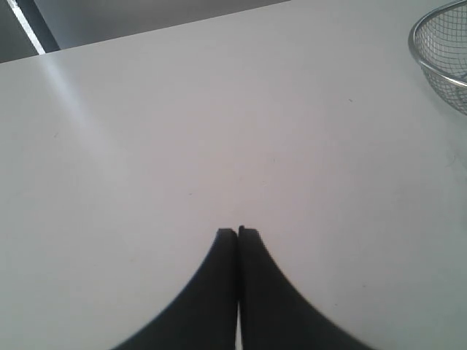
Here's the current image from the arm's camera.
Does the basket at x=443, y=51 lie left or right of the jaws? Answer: right
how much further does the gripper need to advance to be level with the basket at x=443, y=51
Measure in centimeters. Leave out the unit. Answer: 32.2
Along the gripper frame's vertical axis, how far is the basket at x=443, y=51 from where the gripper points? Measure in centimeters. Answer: up by 4.2
